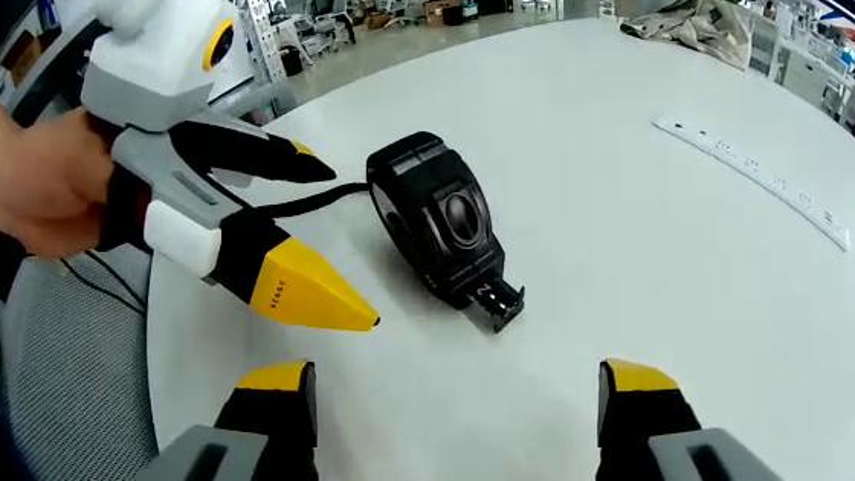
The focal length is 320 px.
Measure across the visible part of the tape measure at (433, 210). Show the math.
Physical span ≈ 10.6 cm
Edge pixels: (398, 140), (482, 308)
Span in pixels = √((482 - 398)² + (308 - 140)²) = 188 px
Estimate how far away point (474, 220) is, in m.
0.164
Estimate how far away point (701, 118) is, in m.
0.332
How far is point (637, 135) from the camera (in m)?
0.309
